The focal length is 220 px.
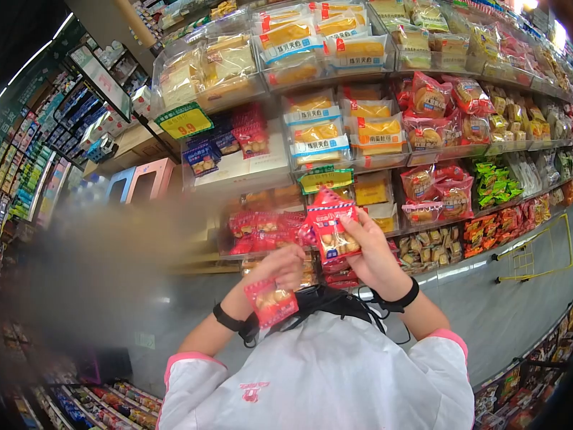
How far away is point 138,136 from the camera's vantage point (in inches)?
26.72

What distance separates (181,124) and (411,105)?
581 millimetres

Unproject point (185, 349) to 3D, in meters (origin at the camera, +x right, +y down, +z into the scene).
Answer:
(-0.195, 0.272, 0.346)

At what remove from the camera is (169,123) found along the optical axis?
1.522 ft

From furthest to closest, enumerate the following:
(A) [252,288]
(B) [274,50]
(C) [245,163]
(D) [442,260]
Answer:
1. (D) [442,260]
2. (C) [245,163]
3. (B) [274,50]
4. (A) [252,288]

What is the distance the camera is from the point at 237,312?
13.96 inches

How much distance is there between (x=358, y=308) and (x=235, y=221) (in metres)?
0.494

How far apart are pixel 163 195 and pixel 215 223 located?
20.6 centimetres

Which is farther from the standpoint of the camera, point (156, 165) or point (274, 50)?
point (156, 165)

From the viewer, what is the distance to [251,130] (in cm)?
56.2

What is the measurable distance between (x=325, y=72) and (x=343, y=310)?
1.717 ft

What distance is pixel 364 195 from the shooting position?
64.7 centimetres

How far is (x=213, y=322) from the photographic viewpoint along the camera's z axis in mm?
341

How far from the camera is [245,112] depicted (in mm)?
565

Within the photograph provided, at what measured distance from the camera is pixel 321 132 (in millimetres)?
483

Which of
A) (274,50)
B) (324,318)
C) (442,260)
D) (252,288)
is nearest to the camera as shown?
(252,288)

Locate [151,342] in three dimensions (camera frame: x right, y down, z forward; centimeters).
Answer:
(-115.6, 114.5, 142.5)

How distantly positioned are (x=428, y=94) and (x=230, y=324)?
63.6 centimetres

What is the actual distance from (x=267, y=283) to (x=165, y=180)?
554mm

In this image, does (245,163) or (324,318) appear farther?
(245,163)

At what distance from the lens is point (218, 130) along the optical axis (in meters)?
0.588

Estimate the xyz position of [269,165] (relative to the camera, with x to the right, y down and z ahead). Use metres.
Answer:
(-0.045, -0.133, 0.581)

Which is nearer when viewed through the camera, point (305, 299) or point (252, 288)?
point (252, 288)
